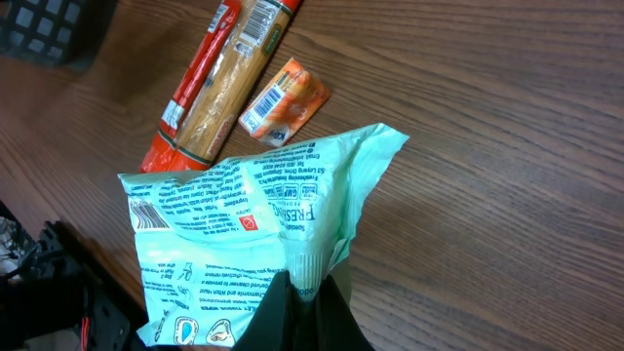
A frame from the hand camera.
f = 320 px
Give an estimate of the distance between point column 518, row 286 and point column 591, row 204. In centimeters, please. 7.2 cm.
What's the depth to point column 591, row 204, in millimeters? 206 mm.
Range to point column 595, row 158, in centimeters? 20.8 cm.
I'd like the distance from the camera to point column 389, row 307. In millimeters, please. 253 mm.
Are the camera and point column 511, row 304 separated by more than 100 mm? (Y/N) Y.
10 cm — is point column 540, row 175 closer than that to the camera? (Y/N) N.
